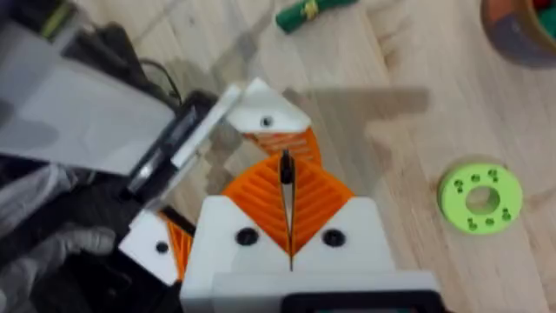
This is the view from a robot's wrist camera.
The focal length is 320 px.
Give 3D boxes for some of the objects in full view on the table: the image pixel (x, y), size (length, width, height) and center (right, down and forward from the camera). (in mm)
lime green plastic ring: [503, 207]; [91, 84, 22]; [238, 48, 378] mm

